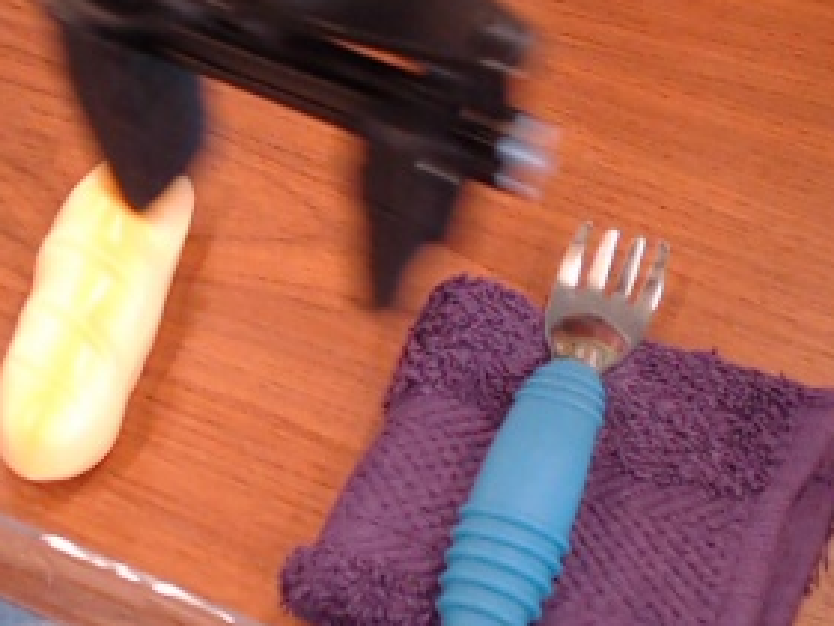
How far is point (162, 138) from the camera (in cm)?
34.7
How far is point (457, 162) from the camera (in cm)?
30.0
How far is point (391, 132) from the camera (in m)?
0.293
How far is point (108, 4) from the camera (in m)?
0.322
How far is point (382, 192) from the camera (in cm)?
30.2
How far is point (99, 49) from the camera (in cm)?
32.1
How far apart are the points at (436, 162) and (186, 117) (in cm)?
7.6
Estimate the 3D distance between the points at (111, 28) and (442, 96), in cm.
6.4
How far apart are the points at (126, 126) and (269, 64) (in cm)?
3.6
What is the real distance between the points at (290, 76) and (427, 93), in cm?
2.9
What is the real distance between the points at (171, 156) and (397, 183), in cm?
6.9
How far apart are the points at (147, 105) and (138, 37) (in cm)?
1.6
